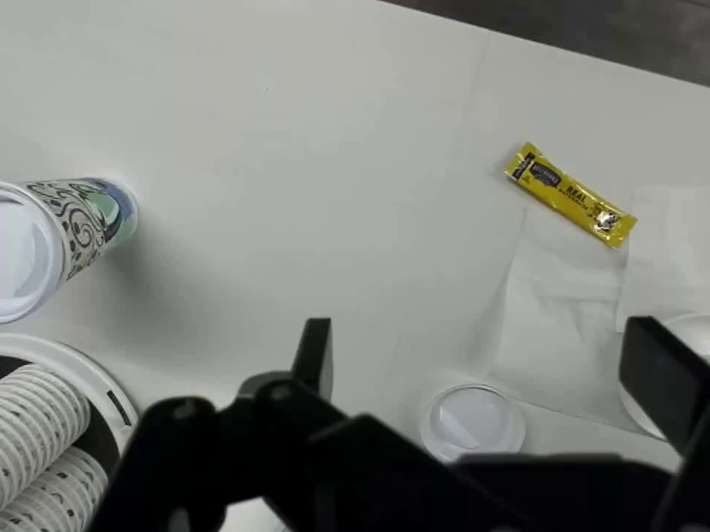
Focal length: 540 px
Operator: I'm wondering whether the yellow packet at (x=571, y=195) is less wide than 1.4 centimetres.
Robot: no
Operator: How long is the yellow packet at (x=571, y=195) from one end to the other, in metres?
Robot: Roughly 0.11 metres at its longest.
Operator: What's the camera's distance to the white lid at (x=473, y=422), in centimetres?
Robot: I'd say 50 centimetres.
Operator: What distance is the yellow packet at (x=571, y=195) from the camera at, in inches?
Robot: Its depth is about 16 inches.
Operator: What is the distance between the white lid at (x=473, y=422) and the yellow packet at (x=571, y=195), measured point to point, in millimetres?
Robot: I'd say 222 millimetres.
